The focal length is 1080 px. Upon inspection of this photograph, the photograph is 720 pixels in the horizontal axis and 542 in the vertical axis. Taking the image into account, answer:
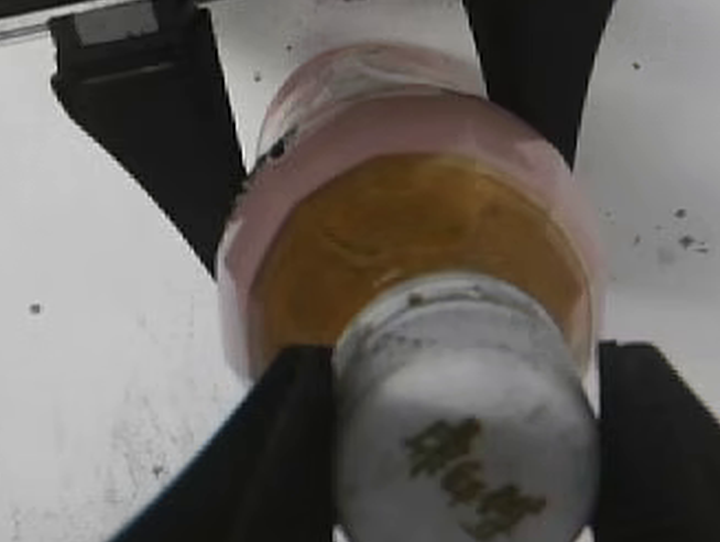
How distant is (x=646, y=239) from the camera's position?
13.30 inches

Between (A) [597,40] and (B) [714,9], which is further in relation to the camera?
(B) [714,9]

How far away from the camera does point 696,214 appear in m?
0.337

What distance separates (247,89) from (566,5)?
15.4 cm

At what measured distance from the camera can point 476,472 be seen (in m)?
0.101

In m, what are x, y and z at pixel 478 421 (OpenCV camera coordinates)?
(0.011, 0.014, 0.099)

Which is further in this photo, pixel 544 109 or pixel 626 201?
pixel 626 201

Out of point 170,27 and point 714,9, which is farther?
point 714,9

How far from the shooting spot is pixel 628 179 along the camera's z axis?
1.095 feet

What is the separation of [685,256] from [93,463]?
0.194m

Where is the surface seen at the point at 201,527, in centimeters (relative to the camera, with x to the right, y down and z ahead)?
(-1.2, 1.9, 8.6)

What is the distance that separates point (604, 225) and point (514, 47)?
6.21 inches

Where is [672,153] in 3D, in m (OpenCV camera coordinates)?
(0.099, -0.037, 0.333)

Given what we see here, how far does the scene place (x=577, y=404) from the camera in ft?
0.332

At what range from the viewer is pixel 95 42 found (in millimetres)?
182

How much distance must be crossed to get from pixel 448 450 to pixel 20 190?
0.252 m

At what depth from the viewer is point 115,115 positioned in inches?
7.17

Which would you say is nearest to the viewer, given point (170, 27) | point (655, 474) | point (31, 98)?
point (655, 474)

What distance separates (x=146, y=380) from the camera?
339 millimetres

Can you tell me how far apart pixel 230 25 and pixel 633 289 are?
0.149 m

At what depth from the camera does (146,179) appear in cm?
19.0

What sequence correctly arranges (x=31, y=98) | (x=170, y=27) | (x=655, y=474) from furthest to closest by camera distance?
(x=31, y=98)
(x=170, y=27)
(x=655, y=474)

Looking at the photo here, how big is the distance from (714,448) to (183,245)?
25.4cm
